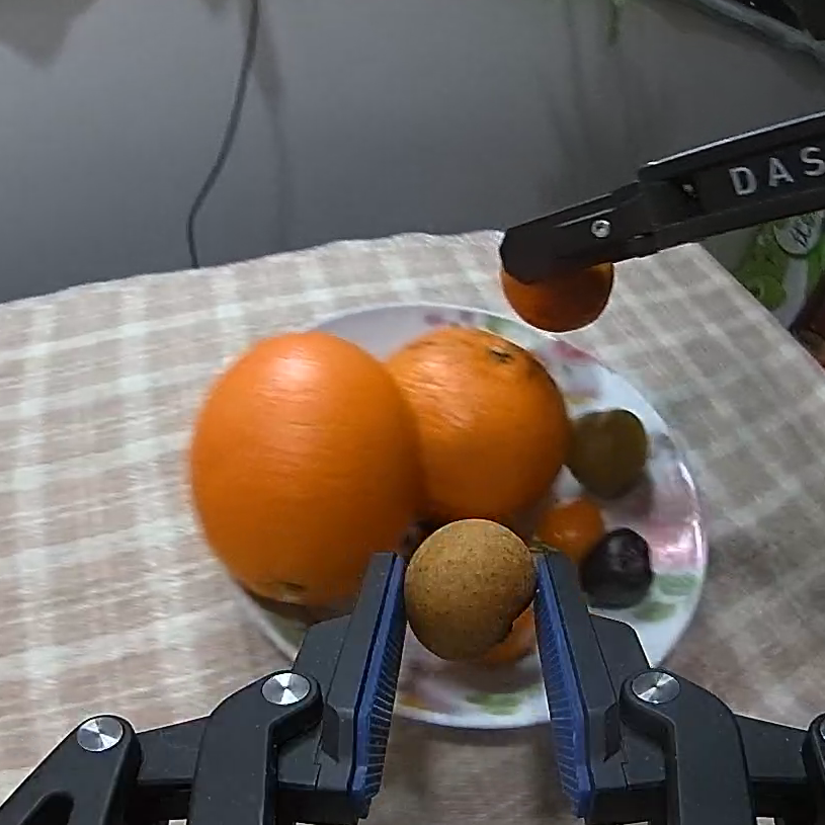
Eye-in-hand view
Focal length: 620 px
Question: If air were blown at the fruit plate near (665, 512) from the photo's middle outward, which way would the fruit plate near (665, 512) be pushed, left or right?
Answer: right

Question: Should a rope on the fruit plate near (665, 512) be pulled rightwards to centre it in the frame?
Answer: no

